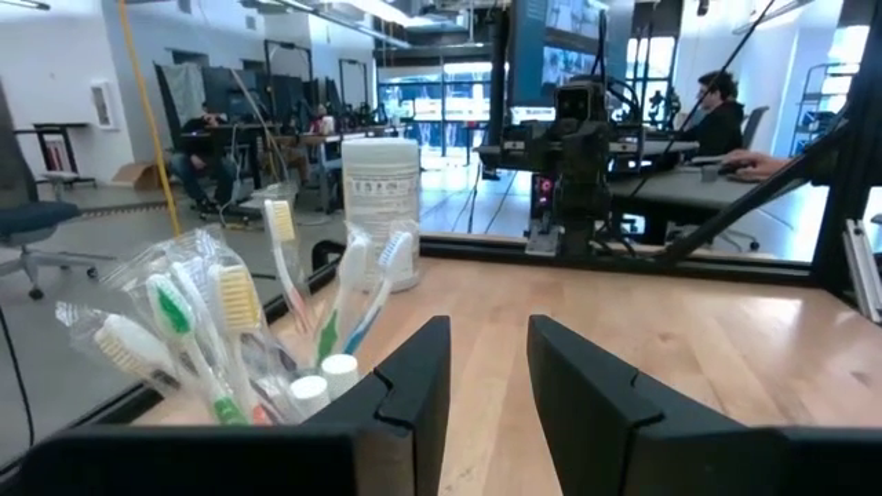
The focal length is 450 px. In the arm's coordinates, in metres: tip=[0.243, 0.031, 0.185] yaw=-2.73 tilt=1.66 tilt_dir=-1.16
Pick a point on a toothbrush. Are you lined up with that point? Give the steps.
Toothbrush: at (172, 314)
Going straight down, the gripper lands: below the image
Offset right in the image ≈ -0.123 m
Offset up in the image ≈ 0.070 m
Image right, in the arm's axes = (cos(yaw), sin(yaw)) = (cos(-2.73), sin(-2.73)) = (-0.916, -0.400)
Image up, in the arm's axes = (-sin(yaw), cos(yaw)) = (0.400, -0.916)
Move = offset right × image right + offset up × image up = -0.123 × (-0.916, -0.400) + 0.070 × (0.400, -0.916) = (0.141, -0.015) m
Goal = tip + move = (0.243, 0.031) + (0.141, -0.015) = (0.384, 0.016) m
Length of the move = √(0.141² + (-0.015)²) = 0.142 m
Lined up (within 0.02 m)? 0.142 ≥ 0.02, so no
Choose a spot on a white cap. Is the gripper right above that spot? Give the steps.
White cap: at (341, 364)
Going straight down, the gripper lands: below the image
Offset right in the image ≈ -0.076 m
Offset up in the image ≈ 0.151 m
Image right, in the arm's axes = (cos(yaw), sin(yaw)) = (cos(-2.73), sin(-2.73)) = (-0.916, -0.400)
Image up, in the arm's axes = (-sin(yaw), cos(yaw)) = (0.400, -0.916)
Move = offset right × image right + offset up × image up = -0.076 × (-0.916, -0.400) + 0.151 × (0.400, -0.916) = (0.130, -0.108) m
Goal = tip + move = (0.243, 0.031) + (0.130, -0.108) = (0.373, -0.077) m
Length of the move = √(0.130² + (-0.108)²) = 0.169 m
Lined up (within 0.02 m)? 0.169 ≥ 0.02, so no
